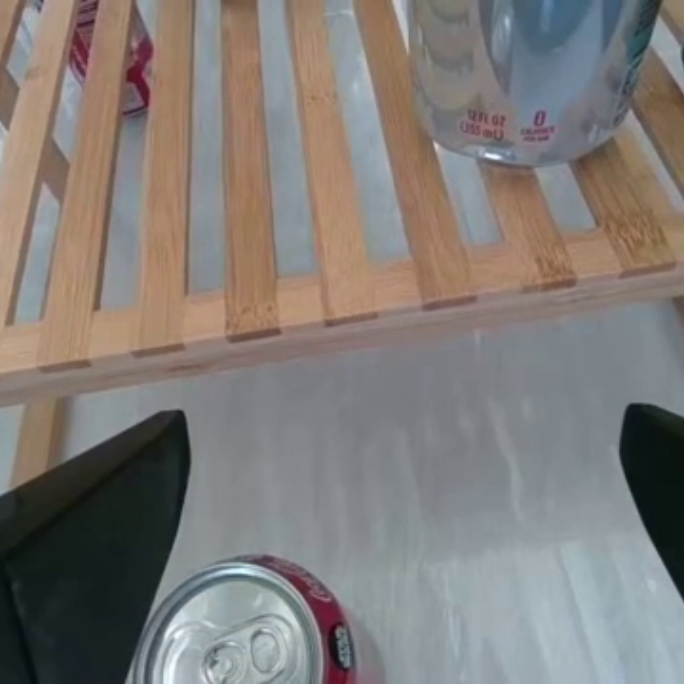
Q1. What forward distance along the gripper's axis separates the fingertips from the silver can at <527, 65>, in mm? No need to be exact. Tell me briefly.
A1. 70 mm or so.

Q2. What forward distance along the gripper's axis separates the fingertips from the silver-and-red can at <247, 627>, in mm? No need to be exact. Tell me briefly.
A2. 36 mm or so.

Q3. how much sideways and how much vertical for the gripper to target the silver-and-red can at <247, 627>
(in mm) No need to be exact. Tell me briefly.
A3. 39 mm left and 80 mm down, roughly.

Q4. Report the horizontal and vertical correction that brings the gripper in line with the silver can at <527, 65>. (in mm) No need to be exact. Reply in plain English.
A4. 33 mm right and 66 mm up to line up with the silver can at <527, 65>.

